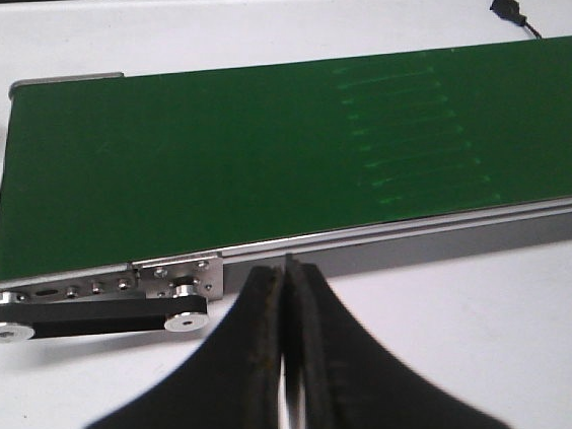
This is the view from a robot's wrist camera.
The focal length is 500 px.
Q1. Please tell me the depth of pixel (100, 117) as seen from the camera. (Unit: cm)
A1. 34.2

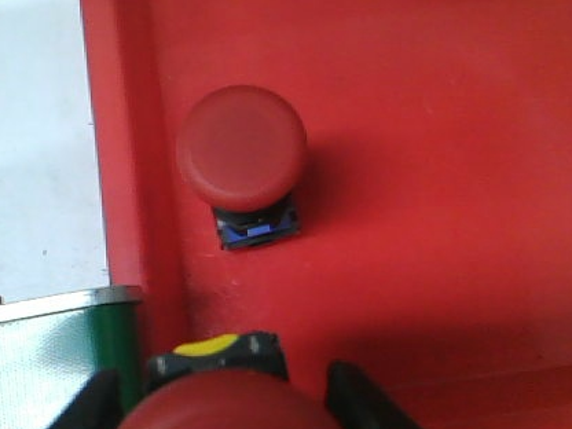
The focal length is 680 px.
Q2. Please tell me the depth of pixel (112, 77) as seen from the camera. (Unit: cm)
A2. 25.3

